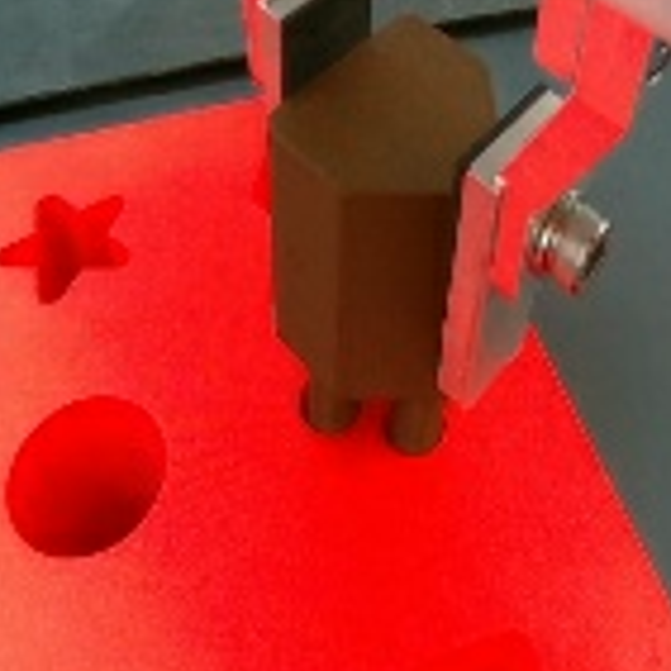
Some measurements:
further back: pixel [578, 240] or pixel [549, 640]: pixel [549, 640]
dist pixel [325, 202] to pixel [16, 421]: 9.2cm
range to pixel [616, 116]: 9.4cm
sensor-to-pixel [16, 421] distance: 17.3cm
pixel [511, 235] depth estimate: 10.8cm
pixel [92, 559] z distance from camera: 15.2cm
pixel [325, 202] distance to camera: 12.6cm
